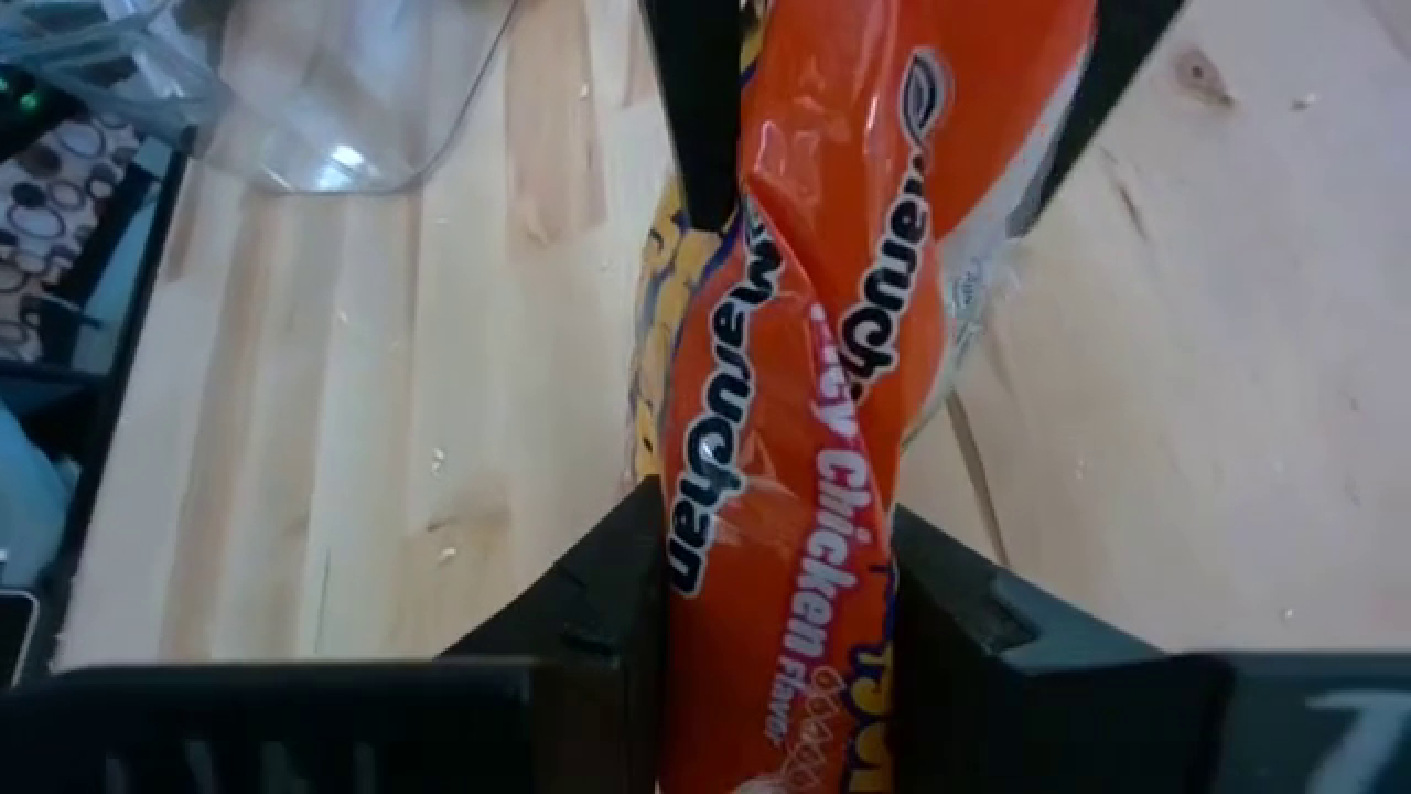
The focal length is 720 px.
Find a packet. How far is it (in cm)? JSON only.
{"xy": [810, 307], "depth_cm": 7.0}
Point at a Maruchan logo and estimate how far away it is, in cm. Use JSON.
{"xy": [869, 329], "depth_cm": 7.0}
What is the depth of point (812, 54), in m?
0.068
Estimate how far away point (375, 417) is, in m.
0.263
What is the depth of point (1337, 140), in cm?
16.0
